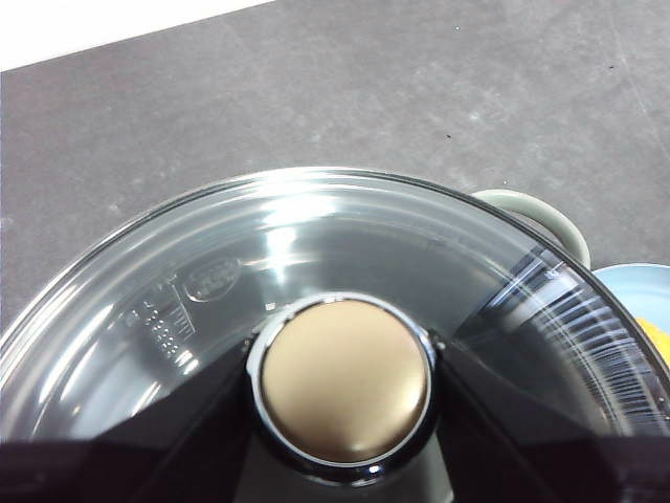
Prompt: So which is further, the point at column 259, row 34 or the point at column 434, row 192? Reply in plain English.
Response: Depth comparison of the point at column 259, row 34 and the point at column 434, row 192: the farther is the point at column 259, row 34.

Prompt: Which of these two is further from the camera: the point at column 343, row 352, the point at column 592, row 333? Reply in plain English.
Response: Comparing the point at column 592, row 333 and the point at column 343, row 352, the more distant object is the point at column 592, row 333.

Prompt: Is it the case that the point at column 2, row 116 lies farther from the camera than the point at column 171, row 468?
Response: yes

